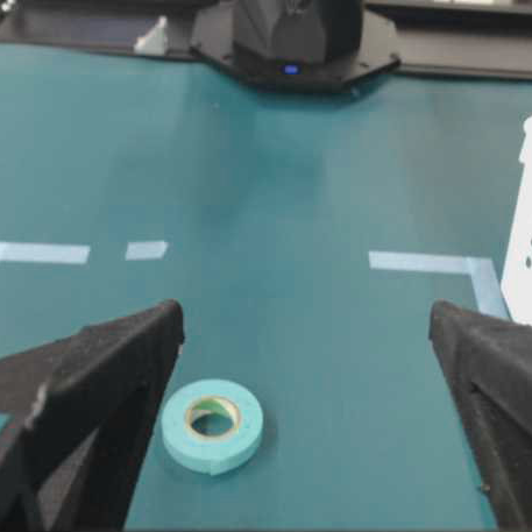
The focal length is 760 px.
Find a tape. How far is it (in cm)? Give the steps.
Pixel: (213, 454)
Edges: (162, 427), (262, 427)
Size in the image = 262 - 162 = 100 px
Real size: about 5.2 cm
Distance from the camera = focal length * real size / size in the image = 760 * 5.2 / 100 = 39.5 cm
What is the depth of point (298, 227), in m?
0.547
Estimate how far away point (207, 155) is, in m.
0.613
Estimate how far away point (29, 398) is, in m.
0.094
